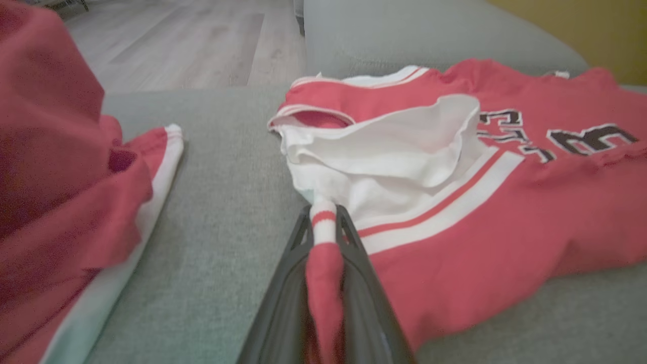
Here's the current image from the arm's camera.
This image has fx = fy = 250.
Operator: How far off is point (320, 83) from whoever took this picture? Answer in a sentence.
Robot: In this image, the depth of point (320, 83) is roughly 22.7 centimetres.
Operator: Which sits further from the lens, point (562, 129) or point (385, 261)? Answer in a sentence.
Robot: Measured from the camera, the farther of point (385, 261) and point (562, 129) is point (562, 129).
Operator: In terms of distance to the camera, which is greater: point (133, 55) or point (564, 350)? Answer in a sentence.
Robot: As for point (133, 55) and point (564, 350), the farther away is point (133, 55).
